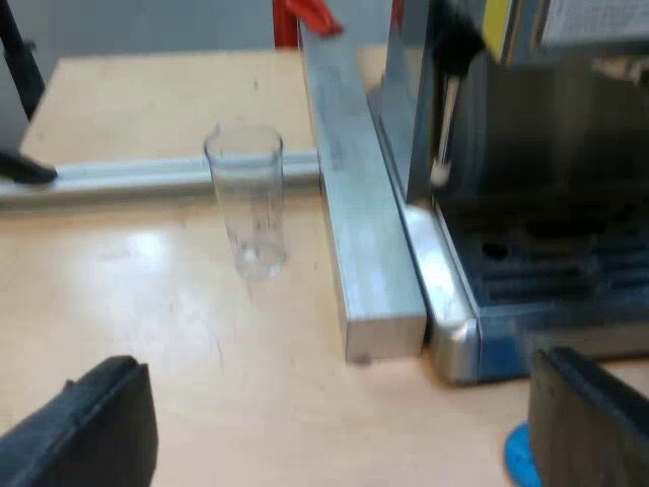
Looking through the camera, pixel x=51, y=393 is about 40.7 cm away.
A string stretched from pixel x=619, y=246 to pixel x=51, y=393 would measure 39.1 cm.
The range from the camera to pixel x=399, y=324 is 39.0 cm.
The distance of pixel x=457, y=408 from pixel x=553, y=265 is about 11.3 cm.
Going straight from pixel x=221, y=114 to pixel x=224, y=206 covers 26.1 cm.
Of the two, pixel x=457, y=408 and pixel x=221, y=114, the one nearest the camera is pixel x=457, y=408.
